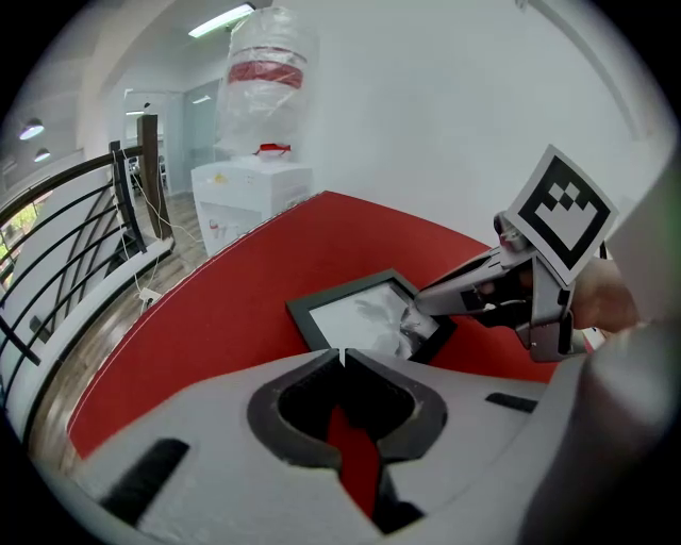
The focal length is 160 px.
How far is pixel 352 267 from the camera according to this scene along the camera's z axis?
23.1 cm

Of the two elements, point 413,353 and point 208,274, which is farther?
point 208,274

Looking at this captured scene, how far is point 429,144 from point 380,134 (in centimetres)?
17.9

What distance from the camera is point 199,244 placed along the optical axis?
1.413 metres

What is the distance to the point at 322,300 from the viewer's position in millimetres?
156

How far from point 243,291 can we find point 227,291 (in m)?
0.018

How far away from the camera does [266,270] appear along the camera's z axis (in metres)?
0.187

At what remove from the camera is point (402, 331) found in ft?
0.480

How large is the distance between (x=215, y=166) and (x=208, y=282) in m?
0.373

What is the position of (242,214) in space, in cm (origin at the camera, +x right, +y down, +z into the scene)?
(-26.4, -15.4, 37.4)

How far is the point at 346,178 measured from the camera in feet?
1.875

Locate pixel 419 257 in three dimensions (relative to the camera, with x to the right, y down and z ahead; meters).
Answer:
(0.160, -0.031, 0.308)

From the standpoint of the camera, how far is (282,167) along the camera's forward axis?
0.375 metres

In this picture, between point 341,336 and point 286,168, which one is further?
point 286,168

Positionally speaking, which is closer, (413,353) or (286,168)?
(413,353)

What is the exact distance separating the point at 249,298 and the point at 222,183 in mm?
380

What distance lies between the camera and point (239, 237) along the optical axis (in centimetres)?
22.9
